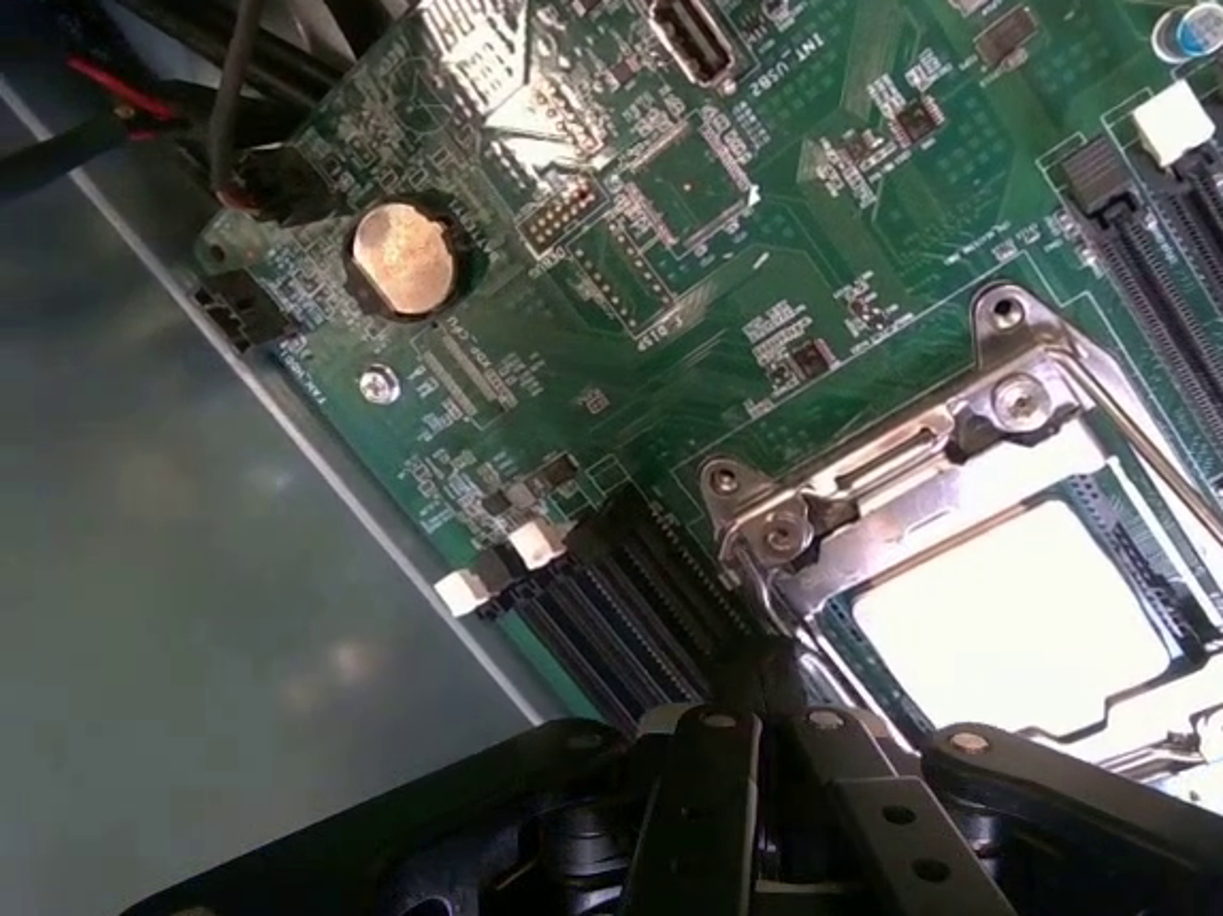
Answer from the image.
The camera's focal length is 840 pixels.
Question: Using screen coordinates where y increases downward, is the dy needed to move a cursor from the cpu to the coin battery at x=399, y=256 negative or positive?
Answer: negative

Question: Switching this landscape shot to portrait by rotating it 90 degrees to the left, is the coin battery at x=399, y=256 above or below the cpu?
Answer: below

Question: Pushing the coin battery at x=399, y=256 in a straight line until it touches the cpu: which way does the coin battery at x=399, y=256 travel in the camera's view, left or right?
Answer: right

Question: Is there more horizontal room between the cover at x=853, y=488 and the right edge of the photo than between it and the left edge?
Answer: no

